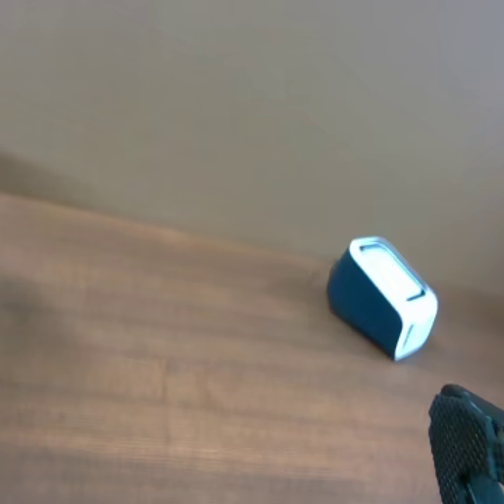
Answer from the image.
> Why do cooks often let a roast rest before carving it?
Resting helps the meat keep more of its juices when it is cut.
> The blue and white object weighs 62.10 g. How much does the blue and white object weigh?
The blue and white object weighs 62.10 g.
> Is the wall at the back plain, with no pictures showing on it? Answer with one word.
Yes
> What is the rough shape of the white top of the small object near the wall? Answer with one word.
Rectangular
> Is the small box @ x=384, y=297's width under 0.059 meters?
No.
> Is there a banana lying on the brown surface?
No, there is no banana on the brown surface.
